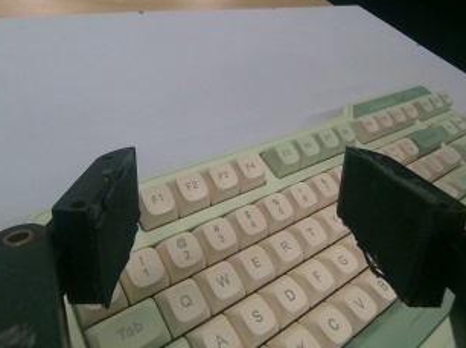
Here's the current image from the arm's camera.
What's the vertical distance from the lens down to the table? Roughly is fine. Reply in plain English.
The camera is 160 mm above the table.

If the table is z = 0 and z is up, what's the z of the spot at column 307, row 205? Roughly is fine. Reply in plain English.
Measured up from the table, the spot at column 307, row 205 is at 34 mm.

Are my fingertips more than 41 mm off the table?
Yes

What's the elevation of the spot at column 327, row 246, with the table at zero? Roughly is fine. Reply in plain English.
Relative to the table, the height of the spot at column 327, row 246 is 25 mm.

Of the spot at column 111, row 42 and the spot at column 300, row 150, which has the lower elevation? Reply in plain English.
Of the spot at column 111, row 42 and the spot at column 300, row 150, the spot at column 111, row 42 is lower.

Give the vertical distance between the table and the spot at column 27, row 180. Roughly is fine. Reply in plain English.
The spot at column 27, row 180 is 0 mm above the table.

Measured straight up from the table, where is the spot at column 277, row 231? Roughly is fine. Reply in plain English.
Relative to the table, the height of the spot at column 277, row 231 is 27 mm.

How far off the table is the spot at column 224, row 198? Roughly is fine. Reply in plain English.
The spot at column 224, row 198 is 31 mm above the table.

